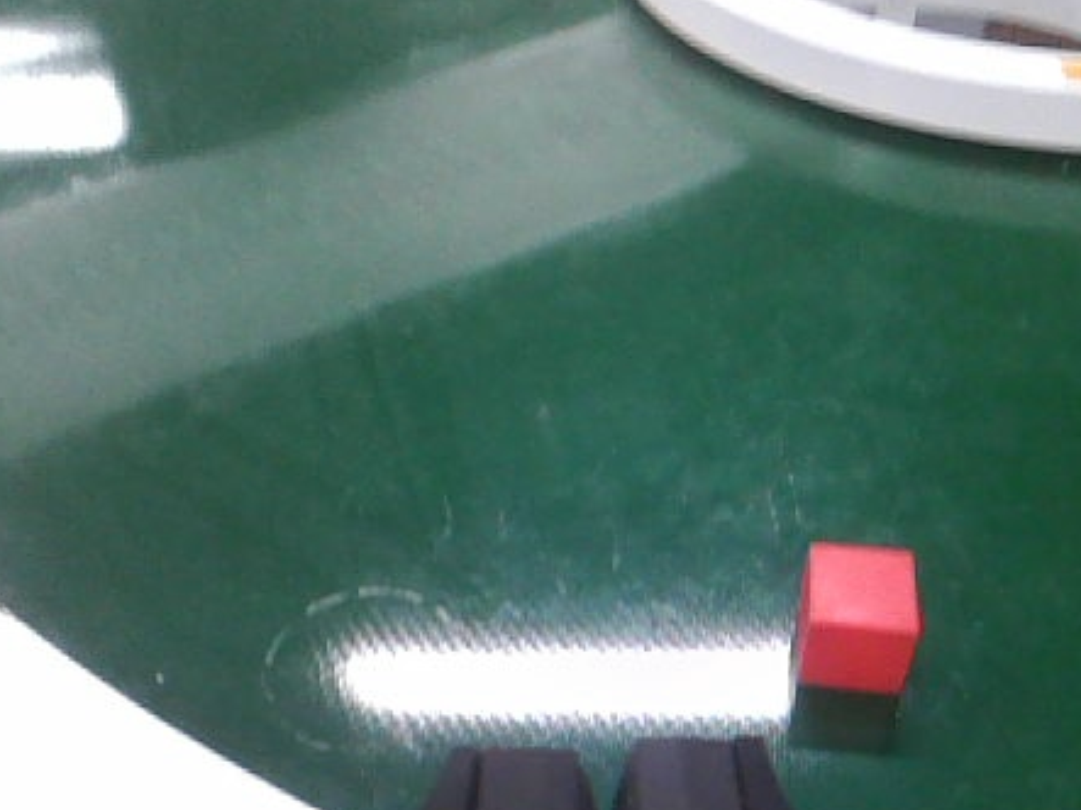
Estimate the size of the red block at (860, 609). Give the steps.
Actual size ≈ 4.7 cm
Endpoints: (852, 688), (868, 548)
Apparent size = sqrt((868 - 852)^2 + (688 - 548)^2) = 141 px
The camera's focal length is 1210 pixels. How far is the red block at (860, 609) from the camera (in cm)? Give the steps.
Distance from the camera = focal length * actual size / apparent size = 1210 * 4.7 / 141 = 40.3 cm
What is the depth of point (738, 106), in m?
0.68
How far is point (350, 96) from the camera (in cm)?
69.2
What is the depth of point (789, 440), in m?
0.49
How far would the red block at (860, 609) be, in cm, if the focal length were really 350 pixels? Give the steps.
Distance from the camera = focal length * actual size / apparent size = 350 * 4.7 / 141 = 11.7 cm
